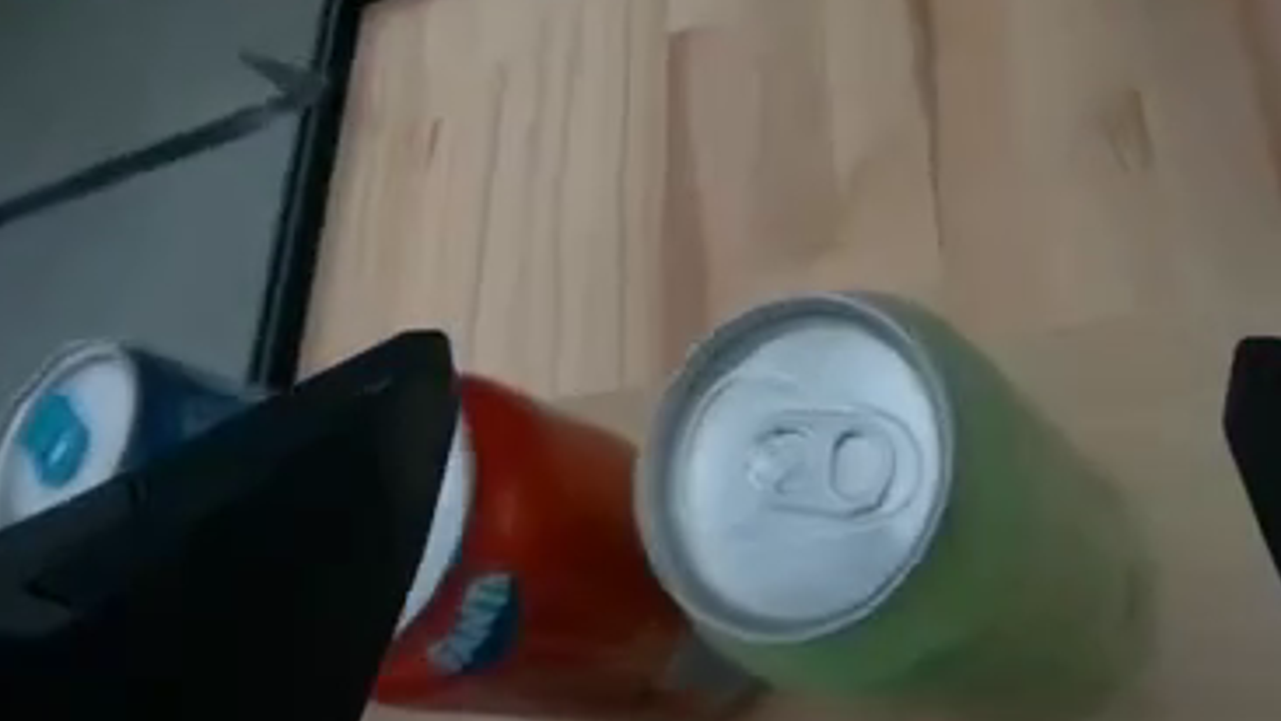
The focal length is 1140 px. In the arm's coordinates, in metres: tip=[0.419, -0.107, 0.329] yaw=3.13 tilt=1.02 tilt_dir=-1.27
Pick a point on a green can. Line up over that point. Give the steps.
Green can: at (848, 509)
Where the gripper would land: (1183, 709)
Gap right in the picture ≈ -0.026 m
Gap up in the picture ≈ 0.012 m
Picture right, in the arm's axes = (cos(yaw), sin(yaw)) = (cos(3.13), sin(3.13)) = (-1.000, 0.012)
Picture up, in the arm's axes = (-sin(yaw), cos(yaw)) = (-0.012, -1.000)
Move = gap right * picture right + gap up * picture up = -0.026 * (-1.000, 0.012) + 0.012 * (-0.012, -1.000) = (0.026, -0.012) m
Goal = tip + move = (0.419, -0.107) + (0.026, -0.012) = (0.445, -0.119) m
Distance to move = sqrt(0.026^2 + (-0.012)^2) = 0.029 m
Lined up to begin with (within 0.02 m)? 0.029 >= 0.02, so no
